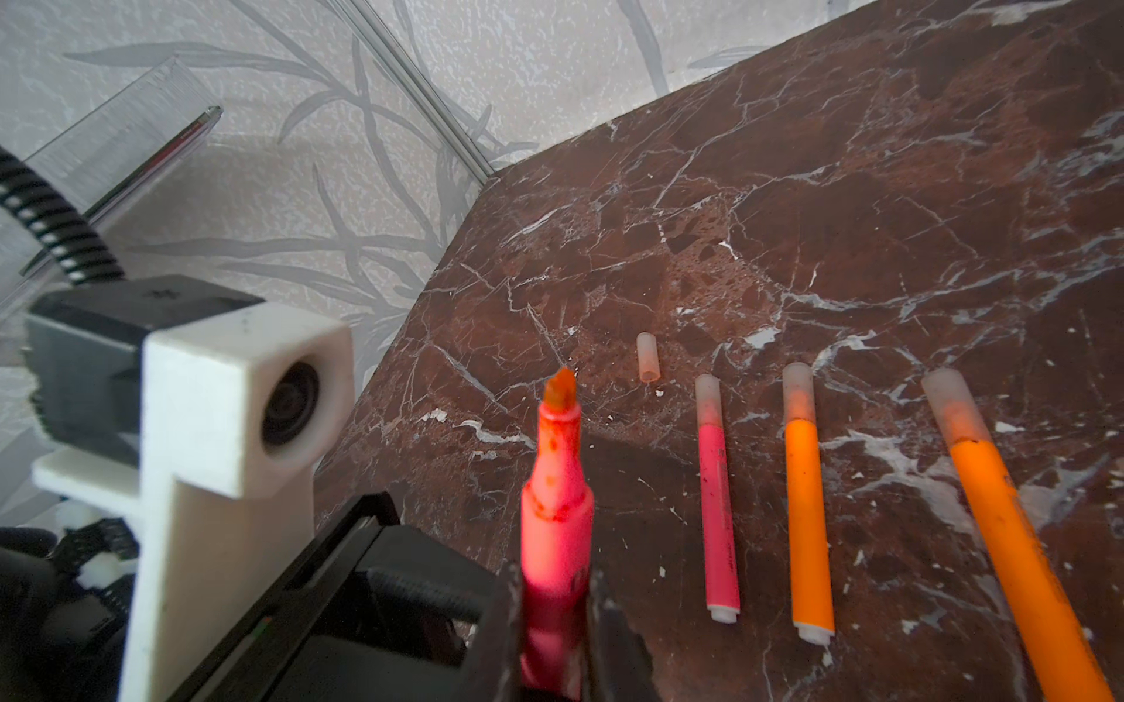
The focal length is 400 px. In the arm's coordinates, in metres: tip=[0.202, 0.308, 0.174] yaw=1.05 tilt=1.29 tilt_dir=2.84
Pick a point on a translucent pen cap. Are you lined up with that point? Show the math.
Translucent pen cap: pixel (946, 388)
Going straight down, the gripper lands at: (744, 660)
Offset right in the picture ≈ 0.129 m
Offset up in the picture ≈ 0.088 m
Picture right, in the arm's axes = (cos(yaw), sin(yaw)) = (cos(1.05), sin(1.05)) = (0.498, 0.867)
Picture up, in the arm's axes = (-sin(yaw), cos(yaw)) = (-0.867, 0.498)
Move = offset right · picture right + offset up · picture up = 0.129 · (0.498, 0.867) + 0.088 · (-0.867, 0.498) = (-0.012, 0.156) m
Target = tip + move = (0.202, 0.308) + (-0.012, 0.156) = (0.190, 0.464) m
Distance to move = √((-0.012)² + 0.156²) = 0.156 m
Lined up (within 0.02 m)? 0.156 ≥ 0.02, so no
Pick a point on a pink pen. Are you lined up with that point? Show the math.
Pink pen: pixel (723, 603)
Going straight down, the gripper lands at: (744, 660)
Offset right in the picture ≈ 0.001 m
Offset up in the picture ≈ 0.020 m
Picture right, in the arm's axes = (cos(yaw), sin(yaw)) = (cos(1.05), sin(1.05)) = (0.498, 0.867)
Picture up, in the arm's axes = (-sin(yaw), cos(yaw)) = (-0.867, 0.498)
Move = offset right · picture right + offset up · picture up = 0.001 · (0.498, 0.867) + 0.020 · (-0.867, 0.498) = (-0.017, 0.011) m
Target = tip + move = (0.202, 0.308) + (-0.017, 0.011) = (0.185, 0.319) m
Distance to move = √((-0.017)² + 0.011²) = 0.02025 m
Lined up (within 0.02 m)? 0.02025 ≥ 0.02, so no
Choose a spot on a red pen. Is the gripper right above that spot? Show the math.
Red pen: pixel (556, 508)
Going straight down, the gripper lands at: (744, 660)
Offset right in the picture ≈ 0.019 m (measured parallel to the ground, though from here the point appears left of the landing spot)
Offset up in the picture ≈ 0.005 m
Picture right, in the arm's axes = (cos(yaw), sin(yaw)) = (cos(1.05), sin(1.05)) = (0.498, 0.867)
Picture up, in the arm's axes = (-sin(yaw), cos(yaw)) = (-0.867, 0.498)
Move = offset right · picture right + offset up · picture up = 0.019 · (0.498, 0.867) + 0.005 · (-0.867, 0.498) = (0.005, 0.019) m
Target = tip + move = (0.202, 0.308) + (0.005, 0.019) = (0.207, 0.327) m
Distance to move = √(0.005² + 0.019²) = 0.01965 m
Lined up (within 0.02 m)? 0.01965 < 0.02, so yes
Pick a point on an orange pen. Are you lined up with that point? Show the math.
Orange pen: pixel (814, 615)
Going straight down, the gripper lands at: (744, 660)
Offset right in the picture ≈ 0.038 m
Offset up in the picture ≈ 0.012 m
Picture right, in the arm's axes = (cos(yaw), sin(yaw)) = (cos(1.05), sin(1.05)) = (0.498, 0.867)
Picture up, in the arm's axes = (-sin(yaw), cos(yaw)) = (-0.867, 0.498)
Move = offset right · picture right + offset up · picture up = 0.038 · (0.498, 0.867) + 0.012 · (-0.867, 0.498) = (0.009, 0.039) m
Target = tip + move = (0.202, 0.308) + (0.009, 0.039) = (0.211, 0.347) m
Distance to move = √(0.009² + 0.039²) = 0.040 m
Lined up (within 0.02 m)? 0.040 ≥ 0.02, so no
